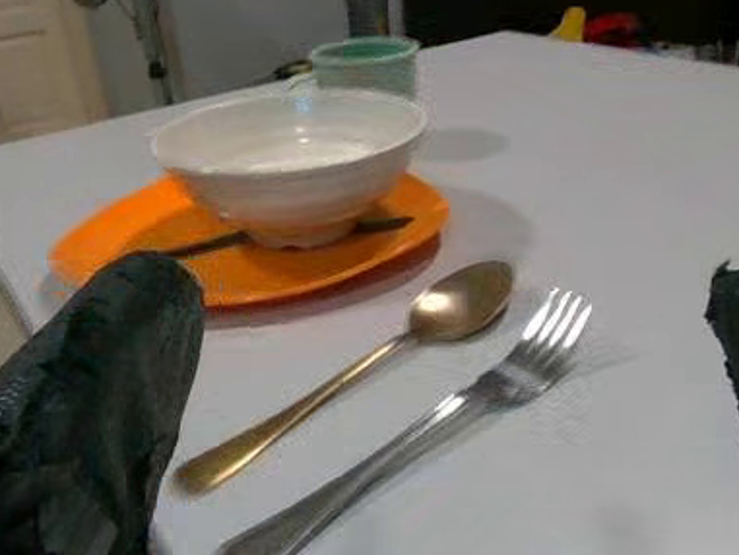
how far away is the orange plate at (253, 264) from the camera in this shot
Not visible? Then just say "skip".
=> That's 45.2 centimeters.
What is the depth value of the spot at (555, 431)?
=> About 31.2 centimeters.
